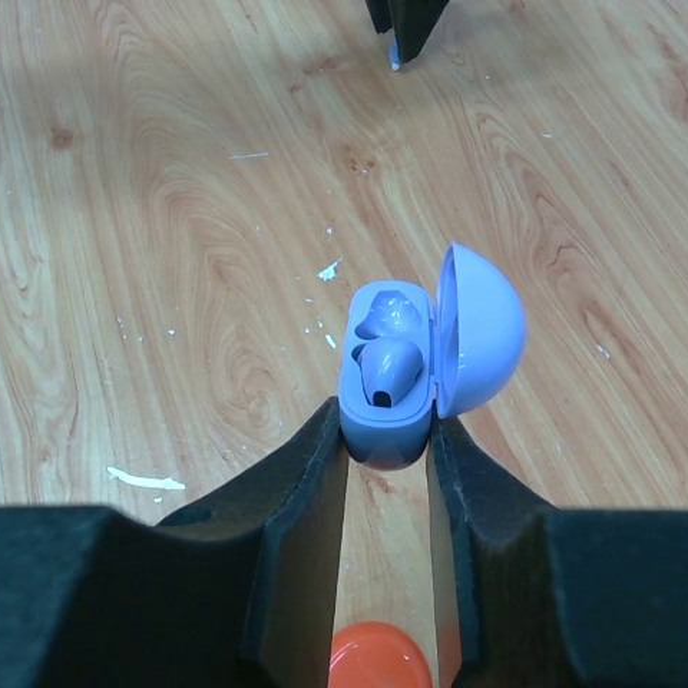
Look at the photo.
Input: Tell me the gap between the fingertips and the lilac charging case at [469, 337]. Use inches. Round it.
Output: 2
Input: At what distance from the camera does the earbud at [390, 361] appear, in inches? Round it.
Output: 5
